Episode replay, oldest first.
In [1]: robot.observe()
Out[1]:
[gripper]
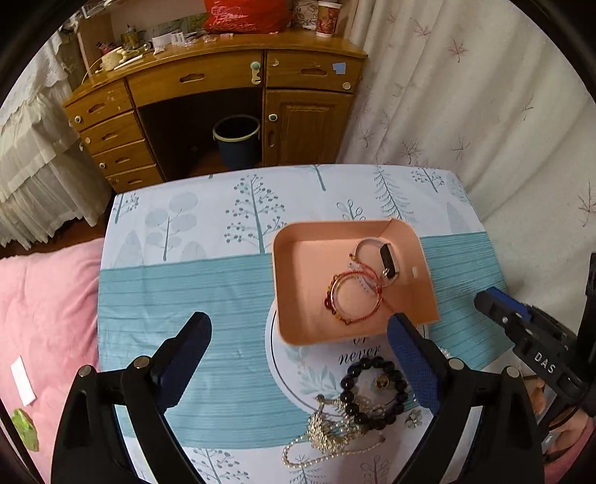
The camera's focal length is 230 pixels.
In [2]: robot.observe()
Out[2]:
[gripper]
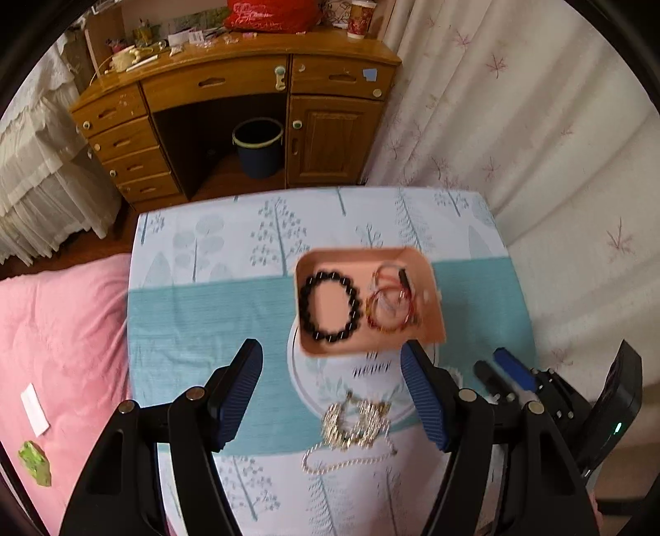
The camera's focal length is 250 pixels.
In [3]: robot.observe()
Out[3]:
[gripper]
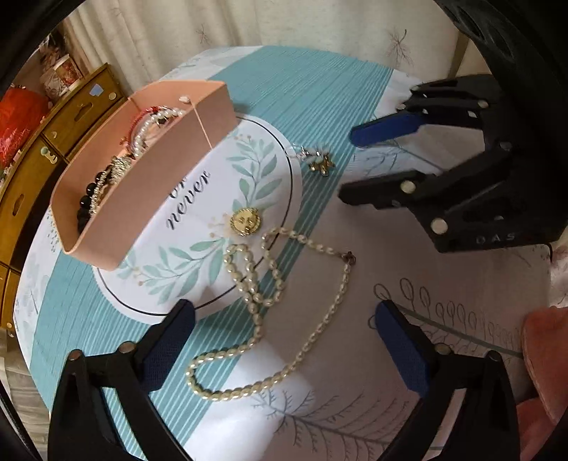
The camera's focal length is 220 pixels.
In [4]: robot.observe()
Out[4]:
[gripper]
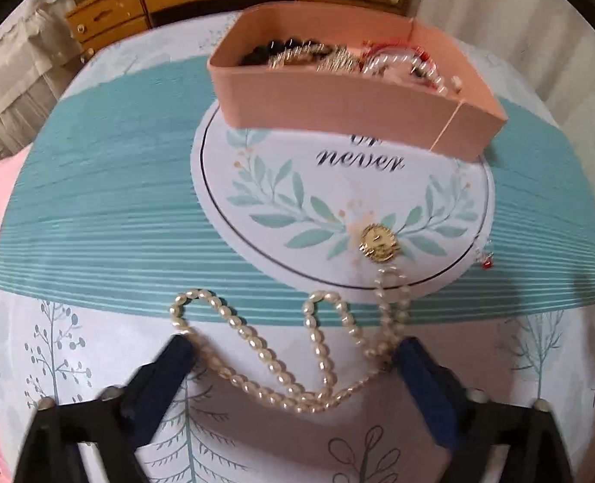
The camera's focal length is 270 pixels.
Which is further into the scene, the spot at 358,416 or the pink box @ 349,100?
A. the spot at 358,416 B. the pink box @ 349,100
B. the pink box @ 349,100
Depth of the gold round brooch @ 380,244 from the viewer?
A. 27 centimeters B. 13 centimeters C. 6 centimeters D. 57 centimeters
B. 13 centimeters
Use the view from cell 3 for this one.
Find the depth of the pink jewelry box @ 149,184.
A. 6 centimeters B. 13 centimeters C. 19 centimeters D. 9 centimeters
B. 13 centimeters
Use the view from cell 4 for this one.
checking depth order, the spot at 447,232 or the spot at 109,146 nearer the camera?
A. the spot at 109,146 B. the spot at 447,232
B. the spot at 447,232
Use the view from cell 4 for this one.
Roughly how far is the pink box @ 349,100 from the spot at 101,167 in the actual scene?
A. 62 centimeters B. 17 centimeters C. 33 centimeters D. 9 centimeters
B. 17 centimeters
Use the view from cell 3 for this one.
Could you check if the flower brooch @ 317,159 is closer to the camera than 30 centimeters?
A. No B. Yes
B. Yes
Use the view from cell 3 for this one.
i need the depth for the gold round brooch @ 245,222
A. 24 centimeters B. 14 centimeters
B. 14 centimeters
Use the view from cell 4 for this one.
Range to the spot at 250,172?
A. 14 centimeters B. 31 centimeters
A. 14 centimeters
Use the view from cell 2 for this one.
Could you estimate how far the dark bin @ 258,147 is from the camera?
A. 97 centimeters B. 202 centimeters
A. 97 centimeters
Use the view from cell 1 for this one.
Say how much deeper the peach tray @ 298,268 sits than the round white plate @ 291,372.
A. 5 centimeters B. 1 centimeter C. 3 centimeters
A. 5 centimeters
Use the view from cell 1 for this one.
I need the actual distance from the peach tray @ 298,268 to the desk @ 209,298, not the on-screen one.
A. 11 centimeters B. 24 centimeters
A. 11 centimeters
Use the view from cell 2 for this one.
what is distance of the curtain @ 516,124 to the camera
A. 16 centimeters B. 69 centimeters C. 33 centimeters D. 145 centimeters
C. 33 centimeters
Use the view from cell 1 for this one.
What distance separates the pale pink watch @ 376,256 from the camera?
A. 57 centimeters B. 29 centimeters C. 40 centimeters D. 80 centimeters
B. 29 centimeters
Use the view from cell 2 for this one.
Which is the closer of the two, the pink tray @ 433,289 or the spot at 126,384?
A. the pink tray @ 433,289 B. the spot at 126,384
A. the pink tray @ 433,289
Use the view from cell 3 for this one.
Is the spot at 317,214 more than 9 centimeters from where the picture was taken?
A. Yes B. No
A. Yes
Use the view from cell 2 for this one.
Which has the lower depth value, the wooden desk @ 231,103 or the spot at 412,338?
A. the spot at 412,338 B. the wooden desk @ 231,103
A. the spot at 412,338
